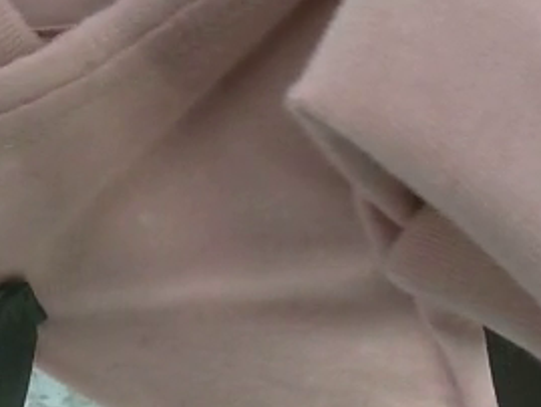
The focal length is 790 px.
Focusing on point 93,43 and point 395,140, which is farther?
point 93,43

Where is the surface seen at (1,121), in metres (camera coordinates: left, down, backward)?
(0.042, -0.013, -0.123)

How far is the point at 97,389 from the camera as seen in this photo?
16.0cm

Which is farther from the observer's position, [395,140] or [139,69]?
[139,69]

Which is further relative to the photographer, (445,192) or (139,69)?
(139,69)

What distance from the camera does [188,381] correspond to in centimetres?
16.1

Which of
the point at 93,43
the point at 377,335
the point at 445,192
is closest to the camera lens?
the point at 445,192

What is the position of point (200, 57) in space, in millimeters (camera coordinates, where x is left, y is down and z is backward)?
(11, -24, -128)

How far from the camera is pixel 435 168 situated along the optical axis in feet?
0.24

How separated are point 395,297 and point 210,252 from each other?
0.128 feet

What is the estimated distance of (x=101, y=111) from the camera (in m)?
0.13

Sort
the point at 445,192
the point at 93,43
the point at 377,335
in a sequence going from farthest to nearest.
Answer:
the point at 377,335
the point at 93,43
the point at 445,192

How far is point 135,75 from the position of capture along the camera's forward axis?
0.12 m

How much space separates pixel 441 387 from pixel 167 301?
62 mm

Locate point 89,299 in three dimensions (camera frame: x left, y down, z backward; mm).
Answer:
(35, 18, -151)

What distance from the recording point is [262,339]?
161 mm

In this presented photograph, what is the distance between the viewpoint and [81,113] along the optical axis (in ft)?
0.42

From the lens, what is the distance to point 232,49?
0.424ft

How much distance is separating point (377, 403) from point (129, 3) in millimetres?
99

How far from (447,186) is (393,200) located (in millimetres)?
27

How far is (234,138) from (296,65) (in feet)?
0.06

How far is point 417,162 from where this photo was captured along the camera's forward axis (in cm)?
7.4

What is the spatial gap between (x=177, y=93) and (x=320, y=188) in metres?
0.04
